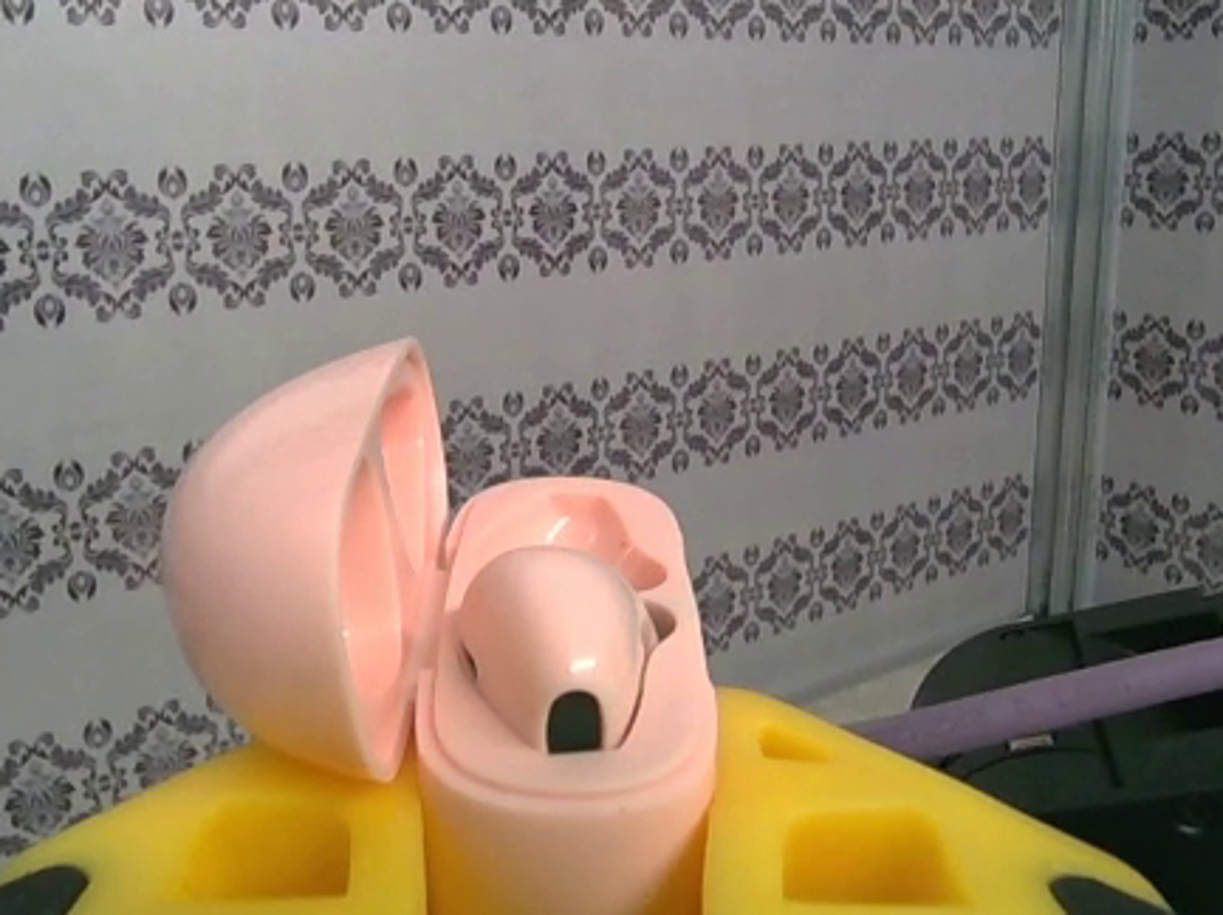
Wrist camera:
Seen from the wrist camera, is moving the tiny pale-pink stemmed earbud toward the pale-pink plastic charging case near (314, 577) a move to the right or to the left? left
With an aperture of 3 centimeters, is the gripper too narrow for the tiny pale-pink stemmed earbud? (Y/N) N
